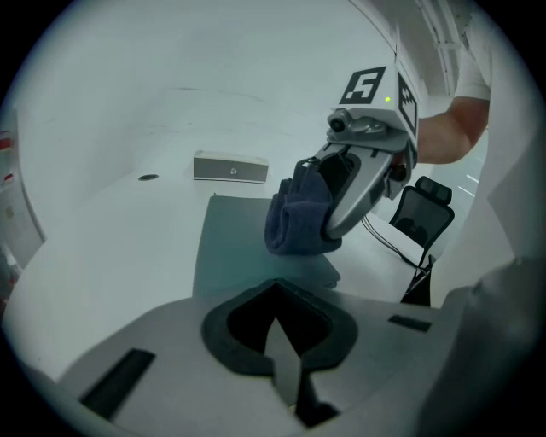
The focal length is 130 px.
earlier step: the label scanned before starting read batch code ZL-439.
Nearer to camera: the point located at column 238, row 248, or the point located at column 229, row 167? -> The point located at column 238, row 248 sits closer.
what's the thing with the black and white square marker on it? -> it's a hand-held gripper with a small camera mounted on it.
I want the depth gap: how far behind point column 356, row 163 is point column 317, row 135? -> 46.0 centimeters more distance.
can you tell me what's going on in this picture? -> someone is using a hand-held gripper to hold a folded dark fabric item over a grey-green sheet on a white table, with an office chair in the background.
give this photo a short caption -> gripper holding a dark blue cloth
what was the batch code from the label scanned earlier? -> ZL-439
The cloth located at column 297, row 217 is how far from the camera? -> That's 10.2 centimeters.
